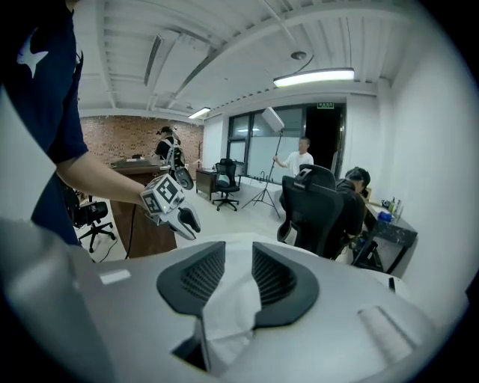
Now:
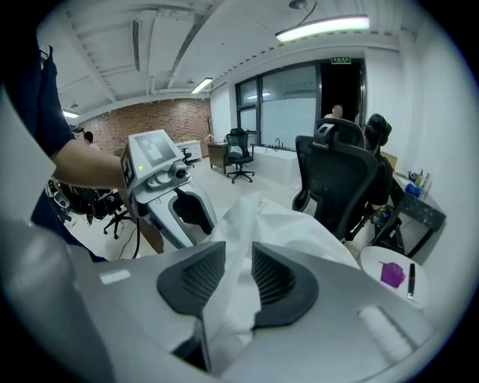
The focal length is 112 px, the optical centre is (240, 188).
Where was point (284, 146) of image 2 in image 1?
[268, 178]
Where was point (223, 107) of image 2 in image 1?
[215, 136]
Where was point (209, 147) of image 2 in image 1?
[198, 172]
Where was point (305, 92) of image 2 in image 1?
[291, 130]
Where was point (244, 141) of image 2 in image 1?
[232, 171]
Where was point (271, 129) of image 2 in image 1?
[257, 162]
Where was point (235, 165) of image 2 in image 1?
[220, 193]
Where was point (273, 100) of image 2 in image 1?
[261, 136]
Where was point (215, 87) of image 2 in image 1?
[210, 117]
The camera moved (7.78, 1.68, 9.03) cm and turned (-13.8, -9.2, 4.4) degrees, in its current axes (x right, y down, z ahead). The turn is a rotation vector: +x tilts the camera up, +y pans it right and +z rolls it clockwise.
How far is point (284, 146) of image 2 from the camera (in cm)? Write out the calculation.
Same point in image 1: (268, 178)
Lens distortion: small
Without the rotation = (268, 178) rotated by (13.8, 9.2, -4.4) degrees = (288, 145)
Parallax in x = 288 - 284 = 4 px, too small to triangulate
Depth by eye ≈ 267.0 cm
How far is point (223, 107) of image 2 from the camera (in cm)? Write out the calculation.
Same point in image 1: (215, 136)
Lens distortion: too large to triangulate
Depth by eye ≈ 337.8 cm
